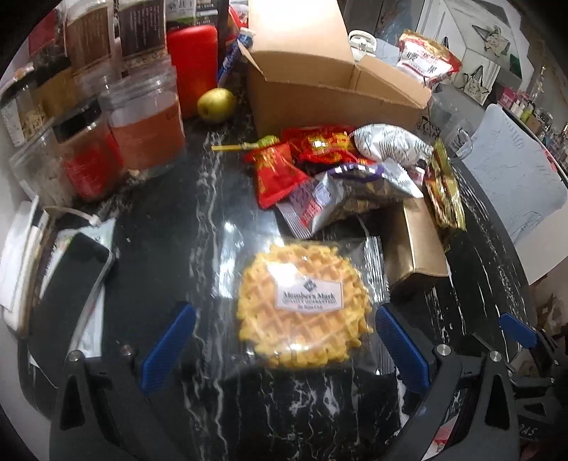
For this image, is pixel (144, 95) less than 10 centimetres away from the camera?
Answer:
no
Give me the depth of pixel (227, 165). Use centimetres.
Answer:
roughly 22.6 centimetres
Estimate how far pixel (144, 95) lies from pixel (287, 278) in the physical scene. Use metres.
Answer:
roughly 0.197 metres
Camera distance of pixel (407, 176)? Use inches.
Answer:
roughly 6.5 inches
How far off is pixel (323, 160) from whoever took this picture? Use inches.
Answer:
roughly 8.3 inches
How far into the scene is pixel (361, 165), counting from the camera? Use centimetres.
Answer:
roughly 15.9 centimetres
